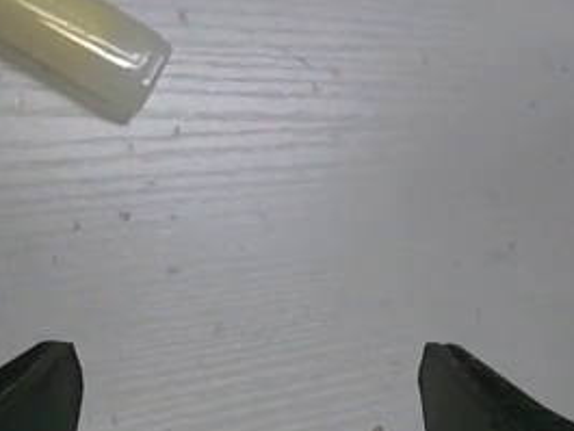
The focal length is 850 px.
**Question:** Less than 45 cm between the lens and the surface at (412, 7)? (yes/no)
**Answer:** Yes.

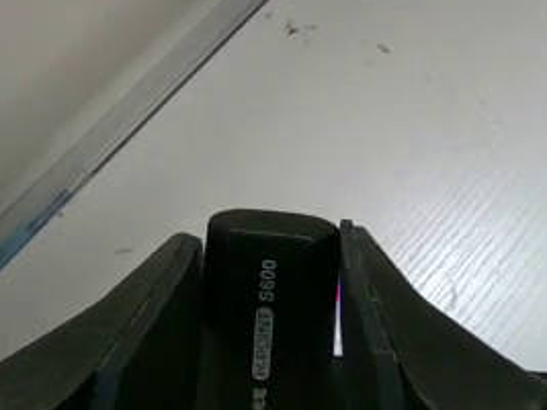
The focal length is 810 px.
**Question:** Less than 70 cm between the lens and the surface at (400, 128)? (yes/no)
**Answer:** Yes.

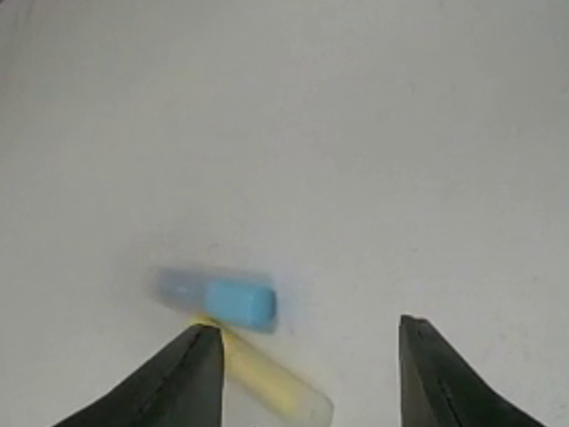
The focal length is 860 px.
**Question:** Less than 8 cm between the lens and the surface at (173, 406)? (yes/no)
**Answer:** No.

